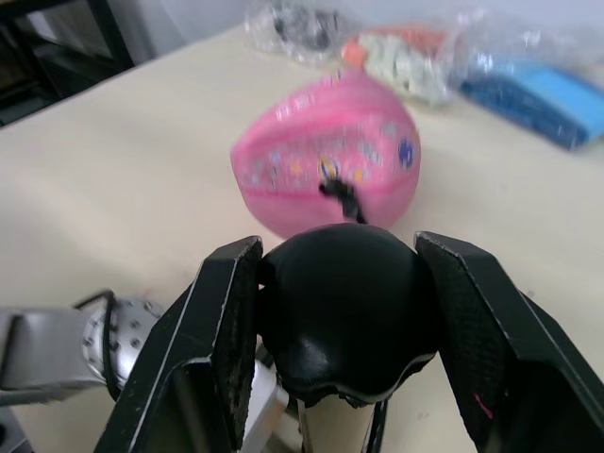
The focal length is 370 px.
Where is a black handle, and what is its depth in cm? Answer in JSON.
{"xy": [344, 311], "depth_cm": 7.6}
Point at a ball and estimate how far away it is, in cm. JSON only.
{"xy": [325, 164], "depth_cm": 30.5}
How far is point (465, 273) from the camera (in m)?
0.070
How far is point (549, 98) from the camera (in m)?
0.468
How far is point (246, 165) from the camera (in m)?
0.312
